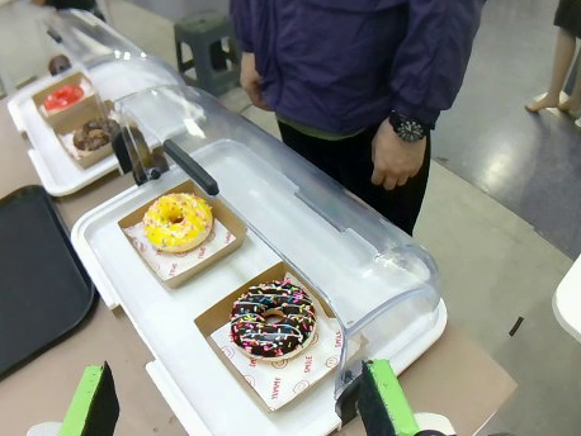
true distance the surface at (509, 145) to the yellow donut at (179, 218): 190.2 cm.
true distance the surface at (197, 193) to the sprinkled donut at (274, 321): 25.4 cm.
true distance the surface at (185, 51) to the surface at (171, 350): 251.5 cm.
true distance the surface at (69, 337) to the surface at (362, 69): 56.4 cm.
